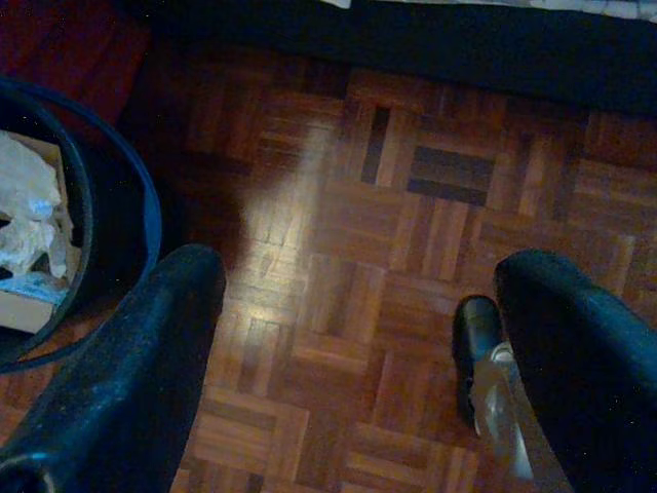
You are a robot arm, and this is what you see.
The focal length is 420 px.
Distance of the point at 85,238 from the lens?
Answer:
I'd estimate 17.8 inches.
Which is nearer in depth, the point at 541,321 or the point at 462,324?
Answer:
The point at 541,321.
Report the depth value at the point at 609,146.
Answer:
Roughly 24.7 inches.
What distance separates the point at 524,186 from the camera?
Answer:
25.2 inches or so.
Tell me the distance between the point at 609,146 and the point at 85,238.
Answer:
Roughly 29.1 inches in a straight line.
